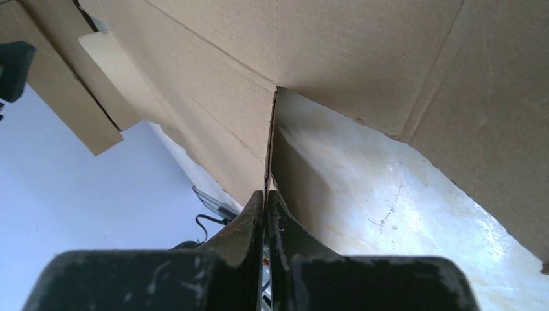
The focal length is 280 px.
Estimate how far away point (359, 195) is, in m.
0.169
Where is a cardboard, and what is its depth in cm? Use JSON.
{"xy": [59, 89], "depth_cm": 44.6}
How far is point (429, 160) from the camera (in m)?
0.112
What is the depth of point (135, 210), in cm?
72.1
